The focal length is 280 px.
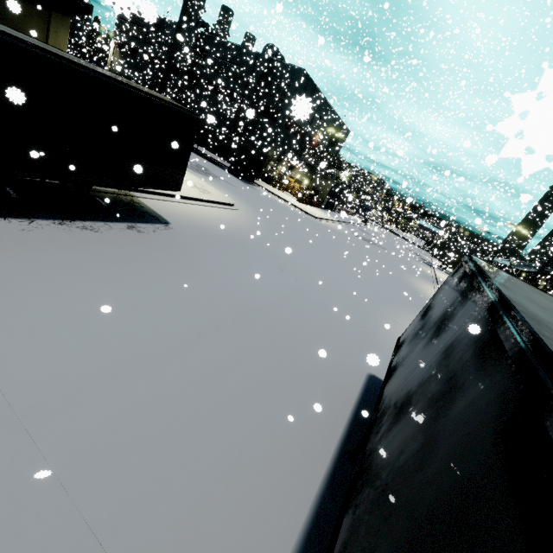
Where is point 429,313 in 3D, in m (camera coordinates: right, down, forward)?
(3.32, 0.80, 5.99)

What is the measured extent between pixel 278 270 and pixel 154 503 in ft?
31.9

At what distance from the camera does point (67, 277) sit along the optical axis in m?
6.08

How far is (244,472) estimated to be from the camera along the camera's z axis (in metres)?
4.18

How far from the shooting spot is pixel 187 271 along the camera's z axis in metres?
8.67

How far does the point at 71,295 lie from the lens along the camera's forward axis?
5.68 metres

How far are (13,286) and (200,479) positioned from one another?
16.2 ft

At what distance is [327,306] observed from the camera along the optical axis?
11.4m

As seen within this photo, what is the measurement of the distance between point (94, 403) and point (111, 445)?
0.71m

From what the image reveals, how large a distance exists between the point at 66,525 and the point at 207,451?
1.74 metres

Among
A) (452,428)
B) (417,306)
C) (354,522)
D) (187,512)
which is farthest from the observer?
(417,306)

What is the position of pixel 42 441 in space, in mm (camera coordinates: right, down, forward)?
(-2893, 2037, 3422)

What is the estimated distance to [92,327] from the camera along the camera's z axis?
5234 millimetres

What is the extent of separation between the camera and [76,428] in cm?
370

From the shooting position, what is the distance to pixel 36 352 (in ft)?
14.2

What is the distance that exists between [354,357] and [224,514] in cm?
604

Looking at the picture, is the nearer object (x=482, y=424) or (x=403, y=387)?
(x=482, y=424)

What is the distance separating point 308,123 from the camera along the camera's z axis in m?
43.9

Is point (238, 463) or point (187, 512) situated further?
point (238, 463)

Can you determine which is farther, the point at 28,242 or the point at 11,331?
the point at 28,242

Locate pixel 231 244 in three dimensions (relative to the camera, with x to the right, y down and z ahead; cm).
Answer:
(-205, -143, 1252)

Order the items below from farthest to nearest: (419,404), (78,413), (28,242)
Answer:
(28,242) → (78,413) → (419,404)

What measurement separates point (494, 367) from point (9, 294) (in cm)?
721
